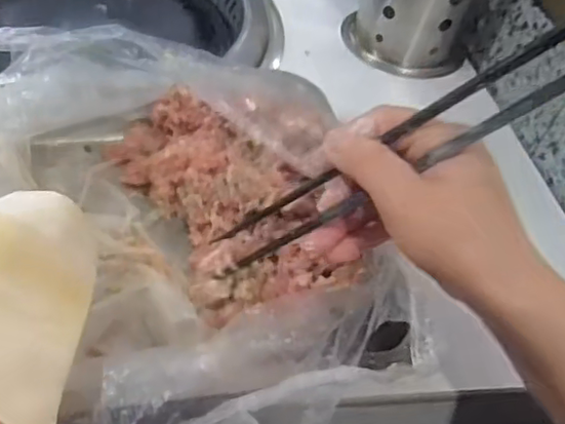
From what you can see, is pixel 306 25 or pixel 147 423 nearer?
pixel 147 423

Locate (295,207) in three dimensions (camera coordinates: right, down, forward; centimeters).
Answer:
(0.6, -0.3, 38.6)

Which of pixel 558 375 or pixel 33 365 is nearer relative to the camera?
pixel 33 365

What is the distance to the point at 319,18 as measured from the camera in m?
0.649

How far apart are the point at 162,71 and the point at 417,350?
232 millimetres

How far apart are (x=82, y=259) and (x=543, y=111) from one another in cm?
40.4

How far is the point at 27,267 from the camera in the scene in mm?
286

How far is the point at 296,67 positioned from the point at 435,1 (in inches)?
5.16

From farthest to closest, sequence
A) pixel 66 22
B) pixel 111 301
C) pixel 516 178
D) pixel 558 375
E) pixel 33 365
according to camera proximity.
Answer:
pixel 66 22 → pixel 516 178 → pixel 111 301 → pixel 558 375 → pixel 33 365

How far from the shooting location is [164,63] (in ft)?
1.346

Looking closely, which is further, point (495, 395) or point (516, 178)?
point (516, 178)

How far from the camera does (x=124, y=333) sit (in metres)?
0.382

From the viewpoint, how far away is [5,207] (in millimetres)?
292

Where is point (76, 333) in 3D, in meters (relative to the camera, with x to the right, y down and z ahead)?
(-0.097, 0.057, 0.286)

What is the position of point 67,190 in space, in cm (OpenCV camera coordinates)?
(-15.7, -1.6, 43.9)

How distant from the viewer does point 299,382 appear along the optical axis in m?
0.313

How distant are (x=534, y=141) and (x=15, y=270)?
0.438 metres

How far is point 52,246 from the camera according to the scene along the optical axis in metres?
0.294

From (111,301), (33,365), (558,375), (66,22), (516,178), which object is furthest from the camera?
(66,22)

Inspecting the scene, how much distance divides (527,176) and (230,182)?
263 mm

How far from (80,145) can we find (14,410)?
0.864ft

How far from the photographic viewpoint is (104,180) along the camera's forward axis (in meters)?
0.455

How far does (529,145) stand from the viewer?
564 mm
